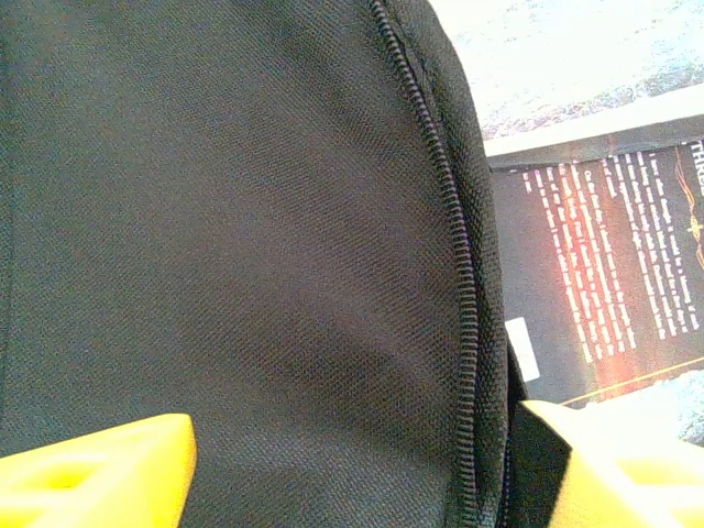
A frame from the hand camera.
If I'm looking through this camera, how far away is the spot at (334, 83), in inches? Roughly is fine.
5 inches.
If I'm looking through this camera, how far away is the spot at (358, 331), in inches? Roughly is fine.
4 inches.
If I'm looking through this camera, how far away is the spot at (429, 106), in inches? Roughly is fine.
4 inches.
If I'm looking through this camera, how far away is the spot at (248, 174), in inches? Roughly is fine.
5 inches.
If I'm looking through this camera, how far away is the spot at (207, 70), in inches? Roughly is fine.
5 inches.
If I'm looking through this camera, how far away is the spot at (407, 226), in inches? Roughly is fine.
4 inches.
